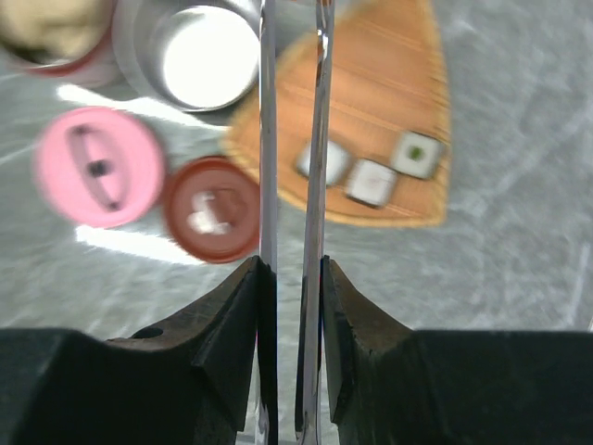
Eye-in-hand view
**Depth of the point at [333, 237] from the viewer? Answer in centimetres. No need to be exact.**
41

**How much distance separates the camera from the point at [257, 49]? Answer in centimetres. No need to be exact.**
36

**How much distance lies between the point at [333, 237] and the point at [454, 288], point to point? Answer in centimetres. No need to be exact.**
16

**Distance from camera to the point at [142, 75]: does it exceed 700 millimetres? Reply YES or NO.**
NO

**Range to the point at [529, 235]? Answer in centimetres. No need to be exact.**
42

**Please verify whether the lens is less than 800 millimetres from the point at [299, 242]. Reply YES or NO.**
YES

